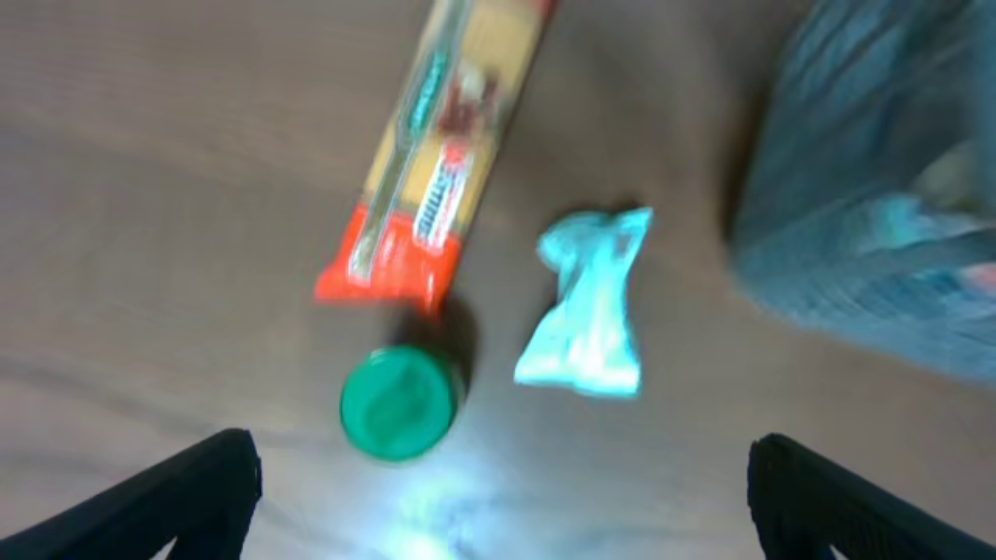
To keep the light blue packet near 579,357 from colliding with the green-lidded jar, which sideways direction in the image should it not be moved, right or left?
[A] right
[B] left
Answer: [B]
If the picture were reflected across its vertical centre line, is the green-lidded jar then to the right or left of the light blue packet near 579,357?
[A] left
[B] right
Answer: [B]
